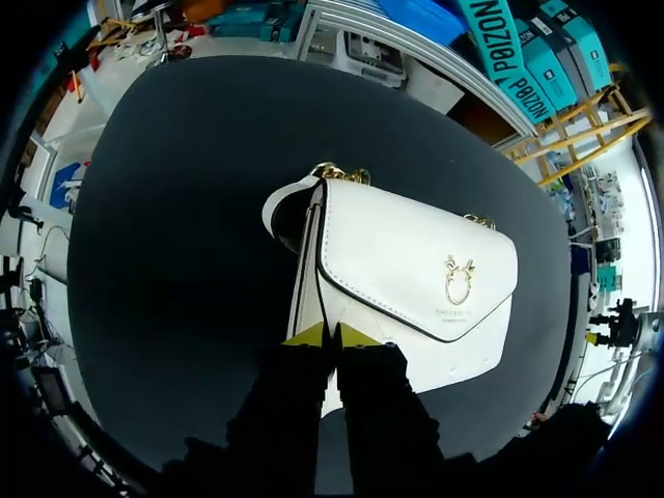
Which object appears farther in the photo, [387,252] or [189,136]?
[189,136]

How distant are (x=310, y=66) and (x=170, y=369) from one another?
34.8 centimetres

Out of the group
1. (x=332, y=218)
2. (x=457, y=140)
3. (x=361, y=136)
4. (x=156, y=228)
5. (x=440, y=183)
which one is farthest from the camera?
(x=457, y=140)

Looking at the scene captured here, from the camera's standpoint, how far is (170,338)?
12.7cm

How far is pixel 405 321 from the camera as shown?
4.83 inches

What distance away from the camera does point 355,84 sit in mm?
217

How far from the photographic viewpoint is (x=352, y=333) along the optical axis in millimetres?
99

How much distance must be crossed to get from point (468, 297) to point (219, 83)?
1.028ft

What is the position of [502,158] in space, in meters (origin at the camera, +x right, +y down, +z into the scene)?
(0.336, -0.175, 0.306)

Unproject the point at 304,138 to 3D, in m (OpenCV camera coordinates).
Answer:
(-0.025, -0.101, 0.184)

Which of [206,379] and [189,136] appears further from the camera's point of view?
[189,136]

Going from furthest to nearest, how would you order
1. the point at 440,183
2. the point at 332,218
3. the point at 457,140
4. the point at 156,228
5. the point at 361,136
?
1. the point at 457,140
2. the point at 440,183
3. the point at 361,136
4. the point at 156,228
5. the point at 332,218

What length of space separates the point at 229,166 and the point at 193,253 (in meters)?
0.077

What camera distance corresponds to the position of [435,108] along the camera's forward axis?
0.898 metres

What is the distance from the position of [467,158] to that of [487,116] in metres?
0.872

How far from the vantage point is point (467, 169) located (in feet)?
0.825

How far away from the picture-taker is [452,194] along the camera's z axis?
0.758 ft

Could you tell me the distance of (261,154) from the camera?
17.0 cm

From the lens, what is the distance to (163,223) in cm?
13.7

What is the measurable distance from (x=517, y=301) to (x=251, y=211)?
39.5 cm

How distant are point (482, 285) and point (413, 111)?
233mm

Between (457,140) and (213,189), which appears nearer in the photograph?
(213,189)

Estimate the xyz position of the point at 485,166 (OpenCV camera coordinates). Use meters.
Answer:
(0.246, -0.130, 0.272)
